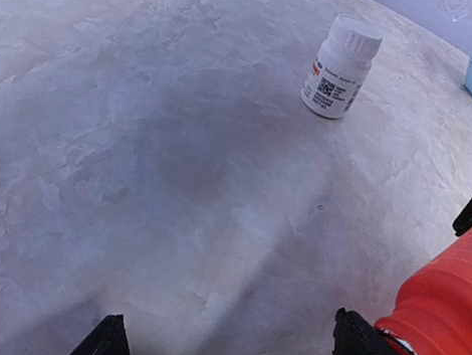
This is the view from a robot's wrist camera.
Input: A stop to keep the orange bottle at x=470, y=314 from being shoved away by the gripper should go on which side of the orange bottle at x=470, y=314, right or left, in the camera's view? Return JSON.
Output: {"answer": "right"}
Input: Looking from the bottom of the picture upward, is the orange bottle at x=470, y=314 seen later than the white pill bottle at x=338, y=72? Return JSON.
Output: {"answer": "no"}
Input: To separate the white pill bottle at x=338, y=72 from the gripper, is it good advice to move the white pill bottle at x=338, y=72 toward the camera image's right? Return JSON.
Output: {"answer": "yes"}
Input: A caption banner slides in from one edge of the photo. From which edge, top or bottom, must it come to cover the orange bottle at x=470, y=314 before the white pill bottle at x=338, y=72? Return JSON.
Output: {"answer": "bottom"}
